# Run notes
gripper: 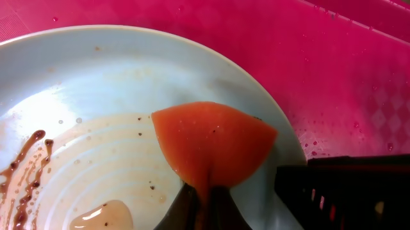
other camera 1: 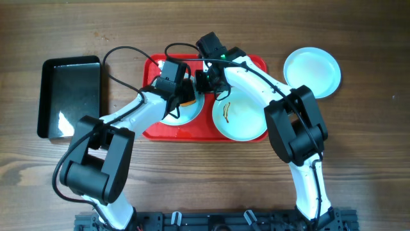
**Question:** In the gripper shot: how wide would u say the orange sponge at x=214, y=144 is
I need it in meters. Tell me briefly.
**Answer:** Just about 0.043 metres.

